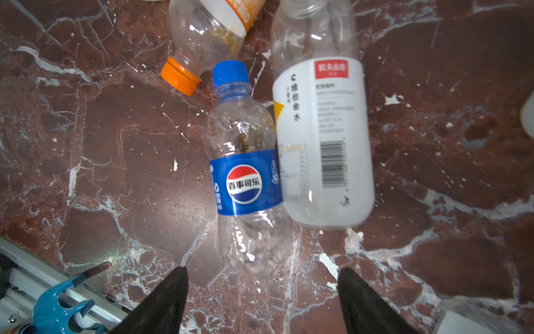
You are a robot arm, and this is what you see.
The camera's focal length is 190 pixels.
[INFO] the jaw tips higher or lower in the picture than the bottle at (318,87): Lower.
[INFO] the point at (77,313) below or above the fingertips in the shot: Below.
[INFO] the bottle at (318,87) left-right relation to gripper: Right.
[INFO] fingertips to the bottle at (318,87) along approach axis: 6.4 cm.
